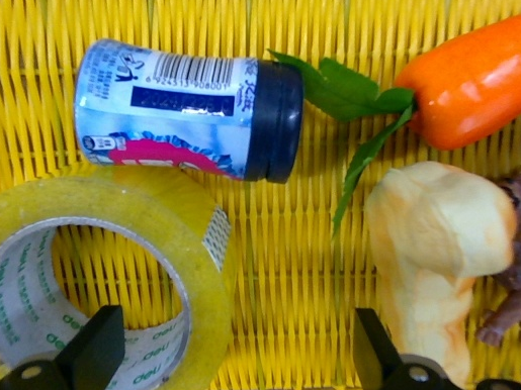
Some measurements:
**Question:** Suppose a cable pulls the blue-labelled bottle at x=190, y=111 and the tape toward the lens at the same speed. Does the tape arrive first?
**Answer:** no

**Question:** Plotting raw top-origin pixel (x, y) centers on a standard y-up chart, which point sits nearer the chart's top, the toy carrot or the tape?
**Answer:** the tape

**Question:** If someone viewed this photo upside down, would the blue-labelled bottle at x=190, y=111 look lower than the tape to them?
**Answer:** yes

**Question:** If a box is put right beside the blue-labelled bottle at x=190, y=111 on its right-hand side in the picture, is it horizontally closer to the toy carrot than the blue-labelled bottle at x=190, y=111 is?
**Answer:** yes

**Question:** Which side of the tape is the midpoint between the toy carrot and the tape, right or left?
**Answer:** right

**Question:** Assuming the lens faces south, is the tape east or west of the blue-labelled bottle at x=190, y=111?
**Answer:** east

